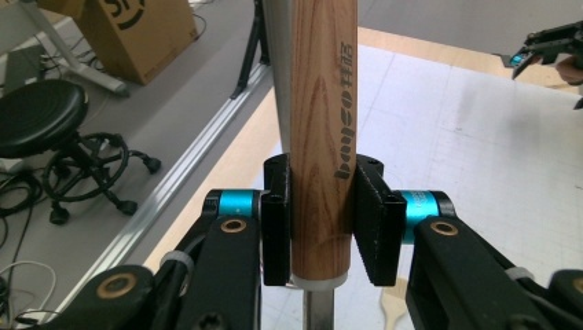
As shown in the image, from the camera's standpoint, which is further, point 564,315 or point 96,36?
point 96,36

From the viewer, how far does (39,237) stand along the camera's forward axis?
44.68 inches

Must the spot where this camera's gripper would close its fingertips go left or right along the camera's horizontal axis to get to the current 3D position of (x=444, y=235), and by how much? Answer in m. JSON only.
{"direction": "right", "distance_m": 0.025}

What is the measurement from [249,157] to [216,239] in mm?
470

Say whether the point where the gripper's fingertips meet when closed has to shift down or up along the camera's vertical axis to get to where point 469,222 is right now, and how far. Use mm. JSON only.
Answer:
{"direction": "down", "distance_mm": 79}

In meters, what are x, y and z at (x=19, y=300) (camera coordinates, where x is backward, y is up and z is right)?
(-1.004, -0.459, -0.917)

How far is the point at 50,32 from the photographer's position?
1.464m

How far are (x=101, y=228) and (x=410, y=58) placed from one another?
121.2cm

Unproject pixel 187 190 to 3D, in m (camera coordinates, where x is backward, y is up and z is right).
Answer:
(-1.237, -0.107, -0.431)

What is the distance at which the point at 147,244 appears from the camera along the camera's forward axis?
3.633ft

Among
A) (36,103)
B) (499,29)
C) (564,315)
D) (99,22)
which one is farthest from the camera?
(499,29)

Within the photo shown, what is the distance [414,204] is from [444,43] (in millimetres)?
1942

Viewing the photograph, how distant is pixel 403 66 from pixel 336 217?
25.68 inches

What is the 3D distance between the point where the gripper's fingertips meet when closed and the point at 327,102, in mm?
39

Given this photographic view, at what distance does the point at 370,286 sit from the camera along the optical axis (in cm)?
39.7

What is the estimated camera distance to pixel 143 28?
1.477 metres

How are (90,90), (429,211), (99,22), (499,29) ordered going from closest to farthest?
(429,211), (99,22), (90,90), (499,29)

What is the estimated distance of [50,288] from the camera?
1025 millimetres

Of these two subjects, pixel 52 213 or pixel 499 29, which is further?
pixel 499 29

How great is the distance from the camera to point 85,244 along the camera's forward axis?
3.645ft

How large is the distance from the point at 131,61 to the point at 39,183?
2.281ft

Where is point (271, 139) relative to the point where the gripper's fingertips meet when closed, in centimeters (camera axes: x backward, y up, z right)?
(-43.8, 5.4, -4.7)

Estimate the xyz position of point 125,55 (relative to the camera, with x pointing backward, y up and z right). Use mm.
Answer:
(-1470, 540, -822)

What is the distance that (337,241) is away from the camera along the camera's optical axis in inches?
3.54

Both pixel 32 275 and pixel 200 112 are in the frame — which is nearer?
pixel 32 275

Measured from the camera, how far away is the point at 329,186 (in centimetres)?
8.7

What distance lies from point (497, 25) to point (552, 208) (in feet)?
5.904
